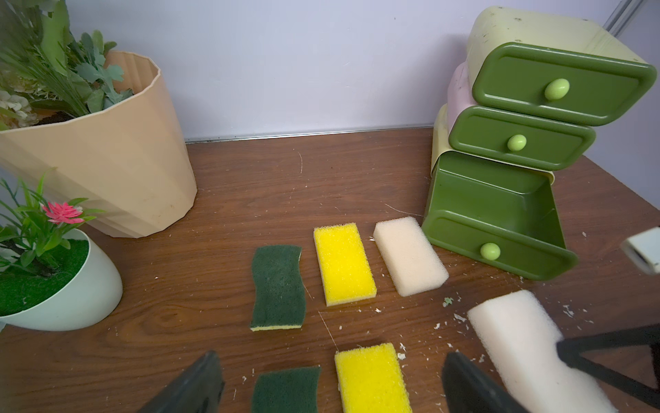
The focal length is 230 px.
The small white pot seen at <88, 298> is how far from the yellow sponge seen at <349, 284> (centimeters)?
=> 30 centimeters
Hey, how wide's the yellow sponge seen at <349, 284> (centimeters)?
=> 7 centimeters
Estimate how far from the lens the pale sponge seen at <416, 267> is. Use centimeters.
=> 33 centimeters
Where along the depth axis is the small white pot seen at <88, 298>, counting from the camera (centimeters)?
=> 26 centimeters
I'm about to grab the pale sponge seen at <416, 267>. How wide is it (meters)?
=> 0.08 meters
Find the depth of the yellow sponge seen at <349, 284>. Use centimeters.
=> 32 centimeters
